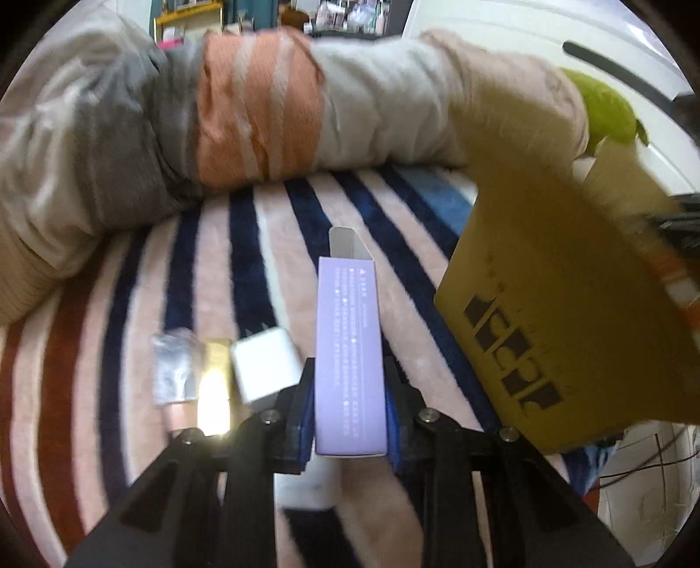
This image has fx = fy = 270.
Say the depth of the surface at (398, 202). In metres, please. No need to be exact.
0.31 m
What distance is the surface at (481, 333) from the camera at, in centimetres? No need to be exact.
16 cm
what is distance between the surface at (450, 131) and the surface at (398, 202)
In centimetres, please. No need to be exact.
12 cm
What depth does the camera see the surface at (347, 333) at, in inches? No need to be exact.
4 in
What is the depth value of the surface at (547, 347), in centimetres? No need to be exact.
11 cm
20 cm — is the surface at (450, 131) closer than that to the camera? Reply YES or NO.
NO
